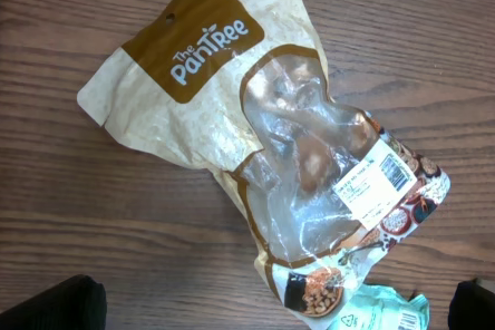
I'm curious how wide the label at (374, 186) is. Measure in mm.
Approximately 47 millimetres

Work out whether the snack bag at (204, 95) or the label at (374, 186) is the more distant one.
The label

What's the depth to the little green packet? Measure in mm.
Approximately 258 millimetres

